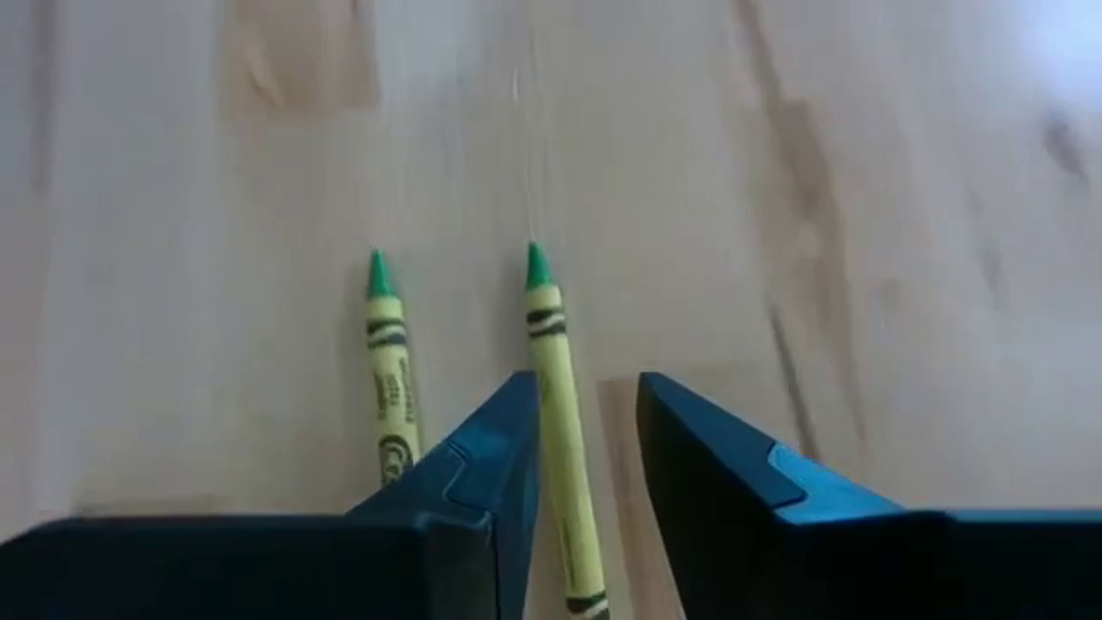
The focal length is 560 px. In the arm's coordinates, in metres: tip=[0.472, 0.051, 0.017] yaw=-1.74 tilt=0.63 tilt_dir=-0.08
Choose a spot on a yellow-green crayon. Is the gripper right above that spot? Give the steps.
Yellow-green crayon: pixel (560, 421)
Spot straight below the gripper: (599, 411)
Error right in the image ~ -0.009 m
Error up in the image ~ -0.002 m
Image right, in the arm's axes = (cos(yaw), sin(yaw)) = (cos(-1.74), sin(-1.74)) = (-0.168, -0.986)
Image up, in the arm's axes = (-sin(yaw), cos(yaw)) = (0.986, -0.168)
Move = error right * image right + error up * image up = -0.009 * (-0.168, -0.986) + (-0.002) * (0.986, -0.168) = (0.000, 0.009) m
Target = tip + move = (0.472, 0.051) + (0.000, 0.009) = (0.472, 0.060) m
Distance to move = sqrt(0.000**2 + 0.009**2) = 0.009 m
Lined up (within 0.02 m)? 0.009 < 0.02, so yes
